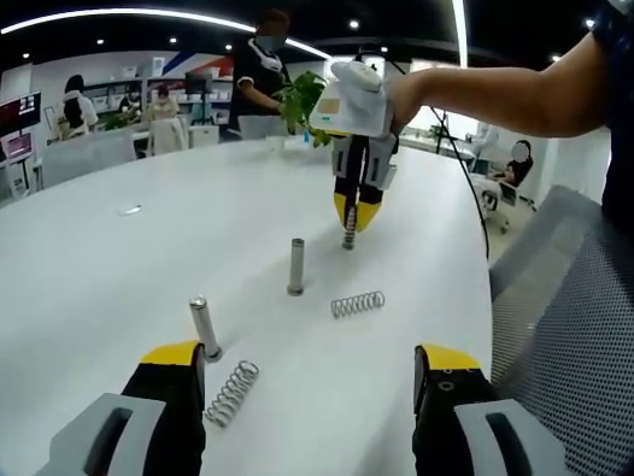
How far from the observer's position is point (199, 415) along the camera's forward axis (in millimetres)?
69

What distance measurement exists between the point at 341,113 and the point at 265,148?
0.932m

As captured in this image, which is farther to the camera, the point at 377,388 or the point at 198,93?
the point at 198,93

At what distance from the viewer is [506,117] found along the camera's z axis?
9.13 inches

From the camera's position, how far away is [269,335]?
0.200 meters

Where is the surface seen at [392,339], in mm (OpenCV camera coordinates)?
(66, 89, 205)

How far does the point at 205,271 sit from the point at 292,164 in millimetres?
603

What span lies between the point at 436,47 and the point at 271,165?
4.678 m

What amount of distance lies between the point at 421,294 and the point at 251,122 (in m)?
1.361

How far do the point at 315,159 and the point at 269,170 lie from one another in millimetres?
253

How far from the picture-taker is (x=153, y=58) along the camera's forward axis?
10.023ft

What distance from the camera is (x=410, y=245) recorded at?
14.34 inches

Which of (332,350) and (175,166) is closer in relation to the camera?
(332,350)

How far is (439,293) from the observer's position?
10.41 inches

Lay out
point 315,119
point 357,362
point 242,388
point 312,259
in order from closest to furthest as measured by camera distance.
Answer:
point 242,388, point 357,362, point 315,119, point 312,259

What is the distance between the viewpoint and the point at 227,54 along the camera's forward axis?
389.6cm

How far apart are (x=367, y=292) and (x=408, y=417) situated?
14.3cm

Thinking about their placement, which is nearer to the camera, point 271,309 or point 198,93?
point 271,309

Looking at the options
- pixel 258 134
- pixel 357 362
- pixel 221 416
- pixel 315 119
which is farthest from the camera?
pixel 258 134

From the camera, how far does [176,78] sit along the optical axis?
11.504 feet

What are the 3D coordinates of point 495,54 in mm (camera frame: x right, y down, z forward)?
(3115, -3123, 2682)

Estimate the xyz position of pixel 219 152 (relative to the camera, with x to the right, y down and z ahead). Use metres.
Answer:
(-0.400, -0.350, 0.953)

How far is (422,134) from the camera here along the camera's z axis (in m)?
3.857
